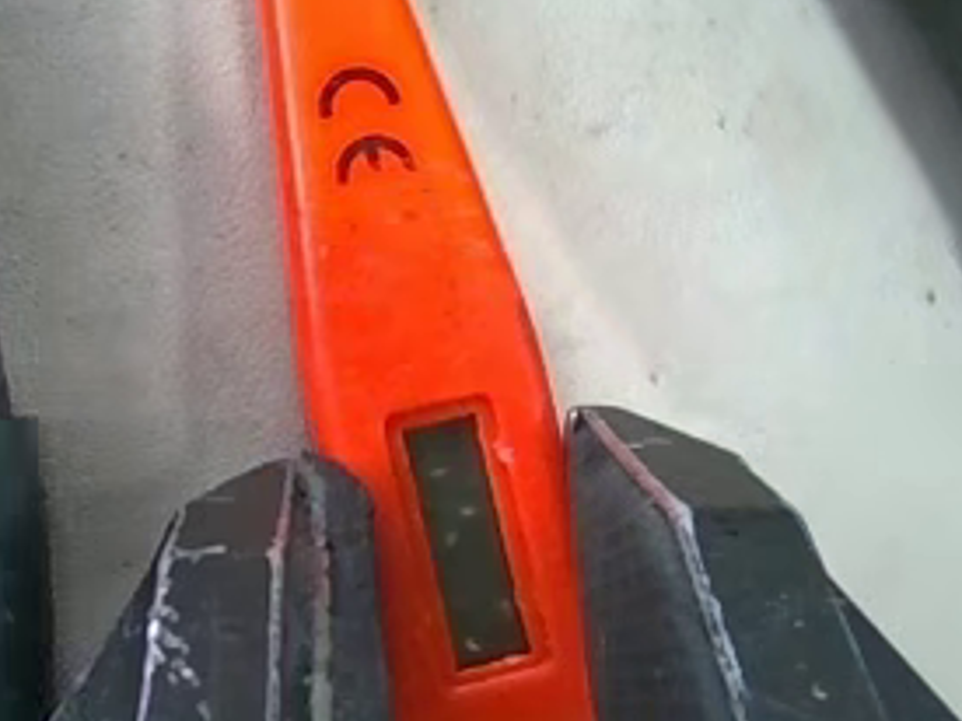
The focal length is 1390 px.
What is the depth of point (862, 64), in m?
0.117
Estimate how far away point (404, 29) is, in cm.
9.9
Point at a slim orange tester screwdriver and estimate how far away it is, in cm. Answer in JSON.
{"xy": [414, 341], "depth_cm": 9.7}
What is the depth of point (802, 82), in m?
0.116
